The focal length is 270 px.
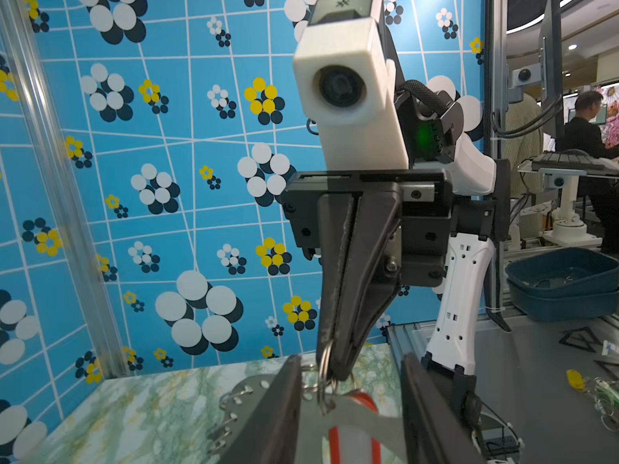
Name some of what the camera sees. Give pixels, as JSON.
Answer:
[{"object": "red key", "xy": [353, 447]}]

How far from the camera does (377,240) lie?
12.1 centimetres

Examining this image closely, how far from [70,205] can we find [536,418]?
102.3 centimetres

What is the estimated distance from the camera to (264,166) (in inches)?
25.74

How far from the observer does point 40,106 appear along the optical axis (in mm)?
638

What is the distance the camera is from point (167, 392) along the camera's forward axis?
0.674m

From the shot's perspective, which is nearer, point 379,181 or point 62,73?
point 379,181

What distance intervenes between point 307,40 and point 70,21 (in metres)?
0.783

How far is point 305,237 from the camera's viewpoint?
0.592ft

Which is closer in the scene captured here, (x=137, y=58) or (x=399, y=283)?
(x=399, y=283)

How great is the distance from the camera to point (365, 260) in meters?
0.118

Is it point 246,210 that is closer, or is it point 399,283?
point 399,283

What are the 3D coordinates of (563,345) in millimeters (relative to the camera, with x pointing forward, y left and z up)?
(544, -574, -244)

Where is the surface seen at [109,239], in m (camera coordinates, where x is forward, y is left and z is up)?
(0.732, 0.474, -0.011)

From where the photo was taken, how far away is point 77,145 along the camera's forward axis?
678 mm

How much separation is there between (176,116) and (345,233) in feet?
2.132

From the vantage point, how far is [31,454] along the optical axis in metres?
0.606

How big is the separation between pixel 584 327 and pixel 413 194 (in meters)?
0.785
